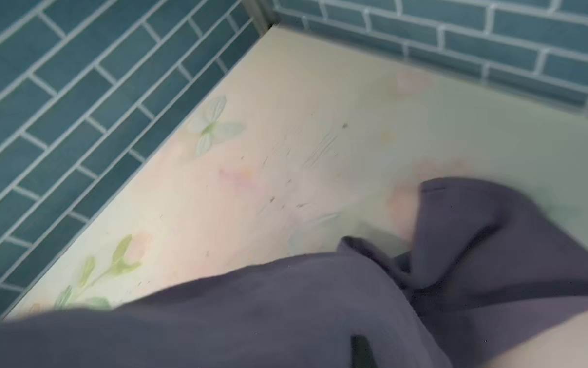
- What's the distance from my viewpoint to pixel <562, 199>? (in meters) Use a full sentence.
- Pixel <562, 199> lies at roughly 0.296 m from the camera.
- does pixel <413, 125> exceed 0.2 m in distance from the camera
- Yep
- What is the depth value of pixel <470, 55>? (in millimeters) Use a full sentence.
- The z-distance from the camera to pixel <470, 55> is 402 mm.
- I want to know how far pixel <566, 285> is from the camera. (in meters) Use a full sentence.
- The distance from the camera to pixel <566, 285> is 0.260 m.
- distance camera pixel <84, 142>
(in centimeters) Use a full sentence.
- The range from the camera to pixel <84, 142> is 53.1 cm.
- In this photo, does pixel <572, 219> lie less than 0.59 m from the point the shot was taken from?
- Yep
